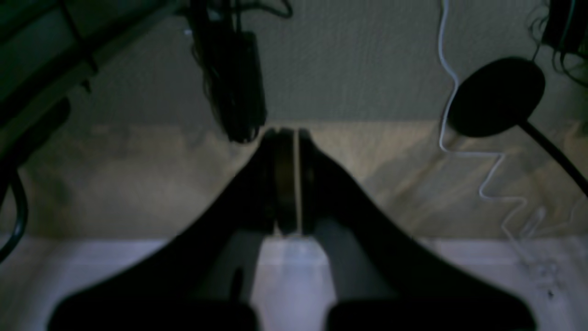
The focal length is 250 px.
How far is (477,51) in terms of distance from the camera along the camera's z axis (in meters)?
0.503

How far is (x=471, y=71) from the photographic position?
1.740 feet

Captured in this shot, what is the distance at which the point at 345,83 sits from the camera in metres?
0.545

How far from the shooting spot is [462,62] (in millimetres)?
517

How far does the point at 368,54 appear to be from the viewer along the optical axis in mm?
504

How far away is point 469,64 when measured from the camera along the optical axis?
52.1cm
